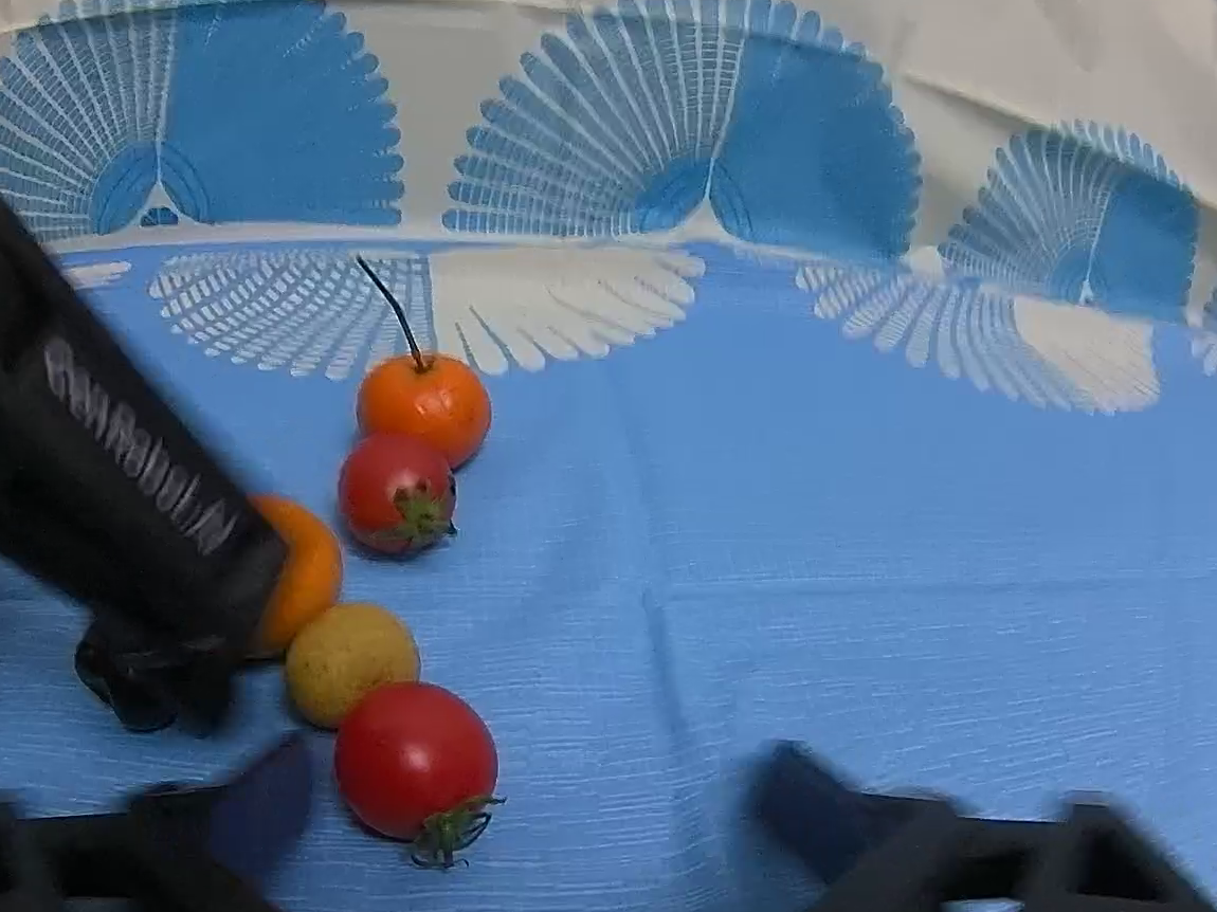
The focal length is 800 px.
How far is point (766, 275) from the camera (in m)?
0.363
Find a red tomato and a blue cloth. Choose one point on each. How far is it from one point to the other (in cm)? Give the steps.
Red tomato: at (412, 752), depth ≈ 13.6 cm
Blue cloth: at (741, 528), depth ≈ 21.5 cm
Offset in the image plane ≈ 8.9 cm
Depth offset = 21.5 - 13.6 = 7.9 cm
Total distance = √(offset in the image plane² + depth offset²) = √(8.9² + 7.9²) = 11.9 cm
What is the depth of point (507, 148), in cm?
36.6
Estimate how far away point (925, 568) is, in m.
0.206
